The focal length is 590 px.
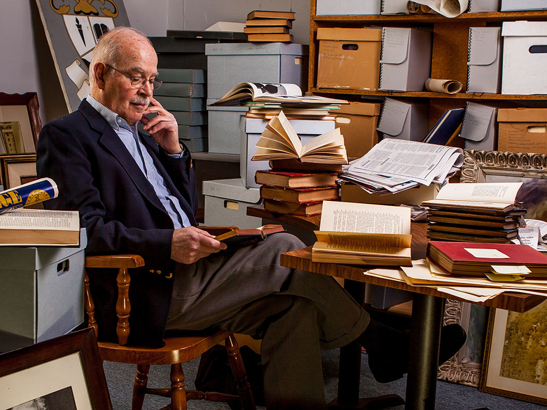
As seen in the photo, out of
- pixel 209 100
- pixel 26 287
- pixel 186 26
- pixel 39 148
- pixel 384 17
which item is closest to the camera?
pixel 26 287

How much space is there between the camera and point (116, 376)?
2.21m

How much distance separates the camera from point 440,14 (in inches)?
97.2

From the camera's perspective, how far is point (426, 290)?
3.71 feet

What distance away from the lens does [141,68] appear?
176cm

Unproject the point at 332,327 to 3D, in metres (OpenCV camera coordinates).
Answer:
(0.16, 0.34, 1.63)

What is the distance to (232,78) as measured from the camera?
2.98 m

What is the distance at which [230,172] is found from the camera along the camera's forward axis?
10.7ft

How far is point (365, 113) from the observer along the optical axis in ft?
8.75

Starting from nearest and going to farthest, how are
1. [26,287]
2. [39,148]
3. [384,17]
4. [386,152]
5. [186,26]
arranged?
[26,287]
[39,148]
[386,152]
[384,17]
[186,26]

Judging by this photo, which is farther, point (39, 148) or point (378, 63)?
point (378, 63)

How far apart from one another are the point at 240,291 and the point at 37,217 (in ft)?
1.86

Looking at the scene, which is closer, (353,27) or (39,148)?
(39,148)

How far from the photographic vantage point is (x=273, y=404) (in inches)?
62.4

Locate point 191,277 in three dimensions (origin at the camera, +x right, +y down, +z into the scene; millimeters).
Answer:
(-222, 195, 1597)

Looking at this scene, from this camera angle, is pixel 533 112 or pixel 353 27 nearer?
pixel 533 112

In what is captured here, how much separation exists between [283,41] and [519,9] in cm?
105

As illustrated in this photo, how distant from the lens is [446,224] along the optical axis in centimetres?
141

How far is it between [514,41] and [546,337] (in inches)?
44.5

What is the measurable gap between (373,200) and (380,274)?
2.18 ft

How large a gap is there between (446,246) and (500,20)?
159cm

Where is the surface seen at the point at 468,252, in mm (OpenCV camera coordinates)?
(390, 95, 1192)

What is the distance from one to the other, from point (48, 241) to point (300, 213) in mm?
810
